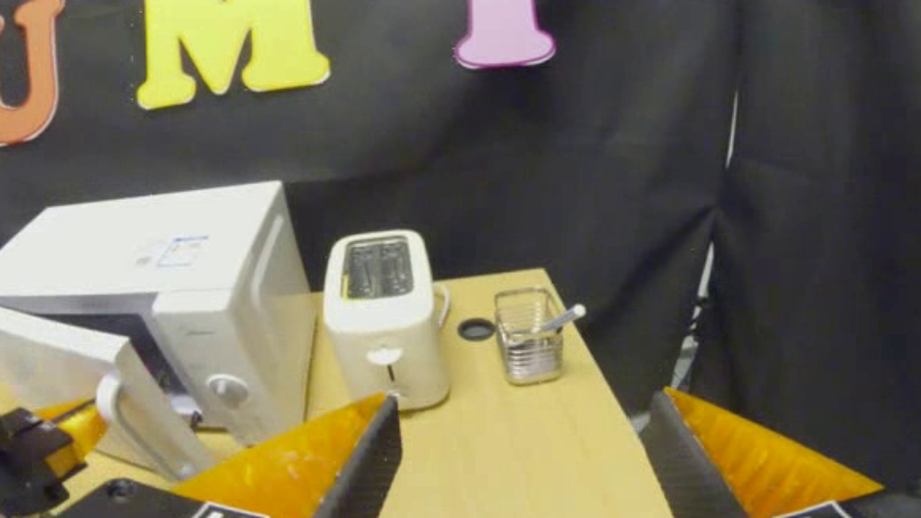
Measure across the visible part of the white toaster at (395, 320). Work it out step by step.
Physical span ~ 12.9 cm
Opposite edges: (322, 322), (443, 319)
Span in the image = sqrt((443 - 322)**2 + (322 - 319)**2) = 121 px
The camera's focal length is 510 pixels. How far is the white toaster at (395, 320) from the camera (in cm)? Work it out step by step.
Depth = focal length * physical span / span in the image = 510 * 12.9 / 121 = 54.4 cm
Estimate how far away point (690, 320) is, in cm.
118.2
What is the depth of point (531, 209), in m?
0.95
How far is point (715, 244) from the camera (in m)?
1.08
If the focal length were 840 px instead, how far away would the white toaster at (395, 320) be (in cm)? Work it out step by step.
Depth = focal length * physical span / span in the image = 840 * 12.9 / 121 = 89.6 cm
